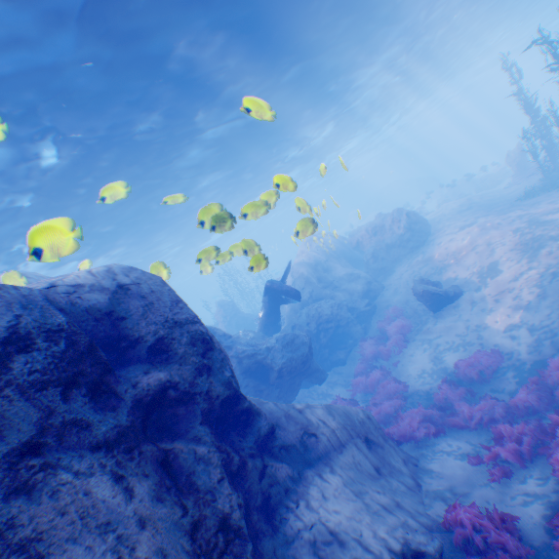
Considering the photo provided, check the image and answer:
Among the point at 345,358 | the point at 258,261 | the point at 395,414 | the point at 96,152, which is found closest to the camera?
the point at 258,261

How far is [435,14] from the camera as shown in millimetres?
19817

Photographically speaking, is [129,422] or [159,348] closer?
[129,422]

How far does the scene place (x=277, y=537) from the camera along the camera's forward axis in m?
5.03

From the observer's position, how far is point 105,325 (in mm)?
5008

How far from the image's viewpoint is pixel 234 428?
6.16 meters

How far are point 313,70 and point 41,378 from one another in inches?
770

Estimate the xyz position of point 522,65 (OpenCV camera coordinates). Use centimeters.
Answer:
(4996, -4372, 6393)

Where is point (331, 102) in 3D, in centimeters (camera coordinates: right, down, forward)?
(389, -1306, 2357)

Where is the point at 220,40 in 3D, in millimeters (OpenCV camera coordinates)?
(-2120, -8744, 11889)

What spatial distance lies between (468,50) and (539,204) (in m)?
25.0

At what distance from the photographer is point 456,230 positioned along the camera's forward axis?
17.9m

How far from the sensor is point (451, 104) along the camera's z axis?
57694 millimetres

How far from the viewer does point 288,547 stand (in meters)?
4.88

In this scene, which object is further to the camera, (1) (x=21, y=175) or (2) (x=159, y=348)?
(1) (x=21, y=175)

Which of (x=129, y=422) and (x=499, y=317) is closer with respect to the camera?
(x=129, y=422)

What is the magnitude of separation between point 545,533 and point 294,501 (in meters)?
4.17

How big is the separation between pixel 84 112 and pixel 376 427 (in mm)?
13850

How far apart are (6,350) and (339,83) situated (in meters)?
23.6

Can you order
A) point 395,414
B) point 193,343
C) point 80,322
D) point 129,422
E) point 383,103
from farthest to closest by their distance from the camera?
1. point 383,103
2. point 395,414
3. point 193,343
4. point 80,322
5. point 129,422

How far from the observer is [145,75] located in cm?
1144

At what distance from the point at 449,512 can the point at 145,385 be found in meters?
5.79

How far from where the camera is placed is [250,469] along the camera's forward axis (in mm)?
5449
